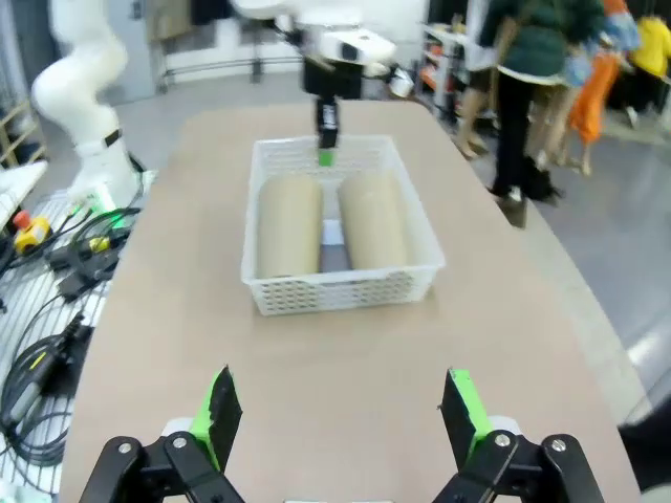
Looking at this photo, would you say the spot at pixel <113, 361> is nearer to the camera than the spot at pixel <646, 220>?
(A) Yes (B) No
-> A
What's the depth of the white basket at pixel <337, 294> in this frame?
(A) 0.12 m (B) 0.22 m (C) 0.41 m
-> C
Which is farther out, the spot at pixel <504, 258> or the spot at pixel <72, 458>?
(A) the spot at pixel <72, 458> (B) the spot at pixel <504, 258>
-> B
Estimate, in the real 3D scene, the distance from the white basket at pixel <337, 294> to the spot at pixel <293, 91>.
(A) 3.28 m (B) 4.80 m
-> A
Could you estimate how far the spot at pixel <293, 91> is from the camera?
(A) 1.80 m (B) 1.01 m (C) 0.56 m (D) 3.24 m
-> D
